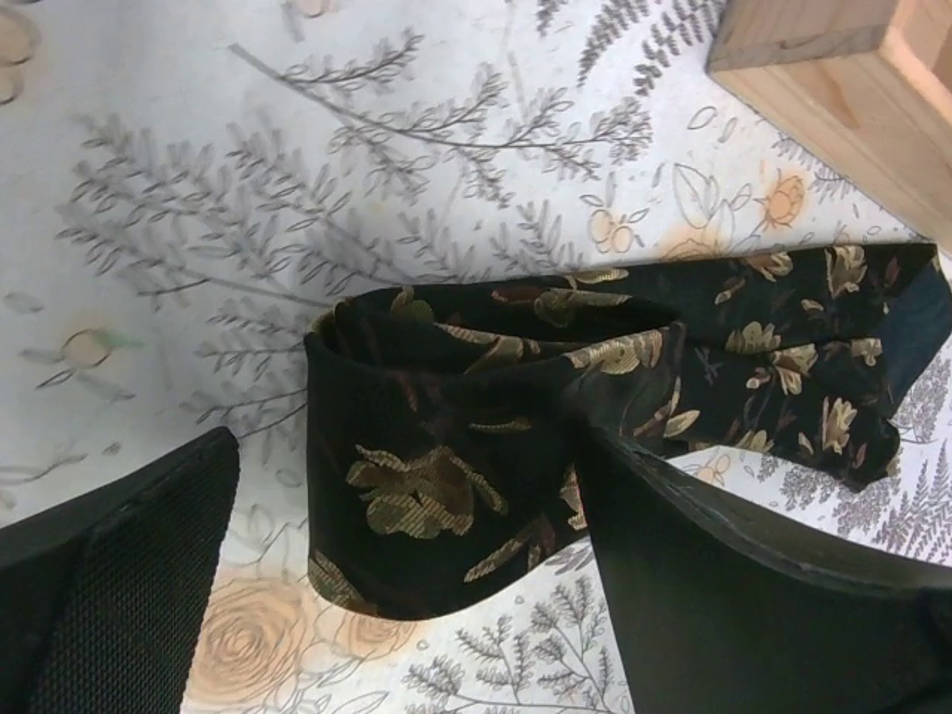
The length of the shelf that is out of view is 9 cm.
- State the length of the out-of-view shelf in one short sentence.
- The shelf is 9 cm long.
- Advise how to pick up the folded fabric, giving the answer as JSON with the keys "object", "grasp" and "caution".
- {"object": "dark floral fabric", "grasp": "pinch a raised fold between the fingers and lift slowly", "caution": "avoid catching the printed surface underneath"}
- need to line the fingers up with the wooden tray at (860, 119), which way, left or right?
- Right.
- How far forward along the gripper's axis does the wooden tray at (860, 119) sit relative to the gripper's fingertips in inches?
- 3.7 inches.
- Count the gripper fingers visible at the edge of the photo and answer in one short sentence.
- Two gripper fingers are visible.
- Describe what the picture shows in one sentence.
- A folded piece of dark fabric with a gold floral pattern lies on a pale surface printed with plants and flowers, with part of a light wooden object at the top right and two black gripper fingers at the bottom.
